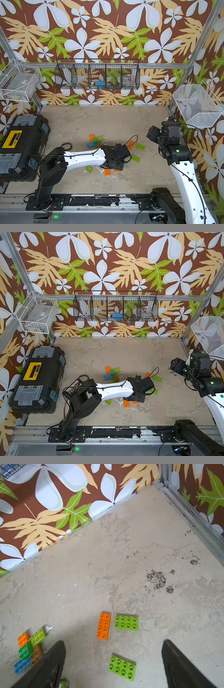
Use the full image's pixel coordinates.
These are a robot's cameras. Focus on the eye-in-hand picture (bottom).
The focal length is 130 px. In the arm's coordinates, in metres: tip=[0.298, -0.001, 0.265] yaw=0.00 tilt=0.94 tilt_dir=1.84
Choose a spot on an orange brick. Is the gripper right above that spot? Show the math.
Orange brick: at (104, 626)
Where the gripper would land: (148, 640)
Error right in the image ≈ -0.116 m
Error up in the image ≈ 0.031 m
Image right, in the arm's axes = (cos(yaw), sin(yaw)) = (cos(0.00), sin(0.00)) = (1.000, 0.000)
Image up, in the arm's axes = (-sin(yaw), cos(yaw)) = (0.000, 1.000)
Move = error right * image right + error up * image up = -0.116 * (1.000, 0.000) + 0.031 * (0.000, 1.000) = (-0.116, 0.031) m
Target = tip + move = (0.298, -0.001) + (-0.116, 0.031) = (0.182, 0.030) m
Distance to move = sqrt((-0.116)^2 + 0.031^2) = 0.120 m
Lined up (within 0.02 m)? 0.120 >= 0.02, so no
